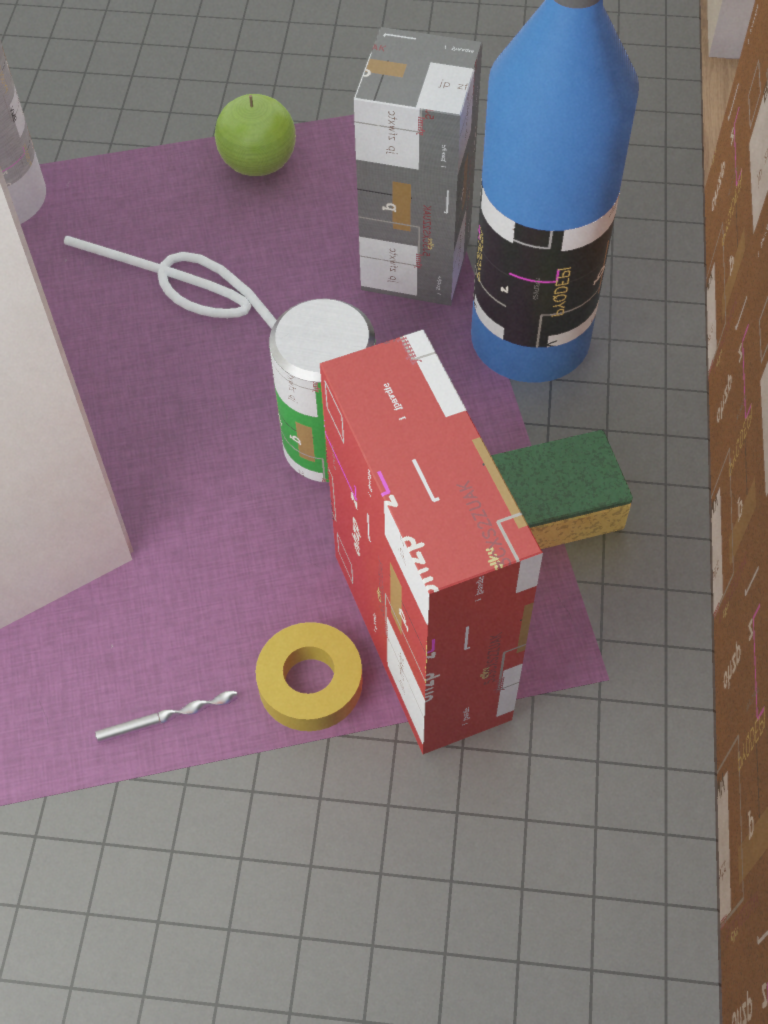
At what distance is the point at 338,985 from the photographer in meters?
0.73

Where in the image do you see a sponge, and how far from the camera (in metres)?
(567, 488), 0.858 metres

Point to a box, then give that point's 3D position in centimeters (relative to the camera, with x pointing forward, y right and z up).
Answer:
(416, 162), at (87.6, 2.2, 23.1)

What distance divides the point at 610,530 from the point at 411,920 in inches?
11.35

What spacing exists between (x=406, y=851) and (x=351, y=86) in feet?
2.16

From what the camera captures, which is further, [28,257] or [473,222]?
[473,222]

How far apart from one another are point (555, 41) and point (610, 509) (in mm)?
293

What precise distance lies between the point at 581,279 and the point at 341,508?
0.23 metres

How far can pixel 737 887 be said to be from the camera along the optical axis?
4.143 feet

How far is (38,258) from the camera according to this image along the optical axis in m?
1.02

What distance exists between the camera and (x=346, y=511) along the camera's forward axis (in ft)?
2.54

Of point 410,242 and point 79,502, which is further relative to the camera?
point 410,242

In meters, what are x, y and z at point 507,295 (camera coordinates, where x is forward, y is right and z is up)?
(0.882, 0.082, 0.144)

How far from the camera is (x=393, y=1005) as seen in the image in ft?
2.39

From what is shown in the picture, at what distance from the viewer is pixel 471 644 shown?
69.5cm

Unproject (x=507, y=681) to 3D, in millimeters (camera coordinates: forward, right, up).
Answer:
(759, 71, -97)

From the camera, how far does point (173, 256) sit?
1010 mm

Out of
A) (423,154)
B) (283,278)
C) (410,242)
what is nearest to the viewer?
(423,154)

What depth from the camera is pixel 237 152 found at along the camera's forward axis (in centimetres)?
102.4
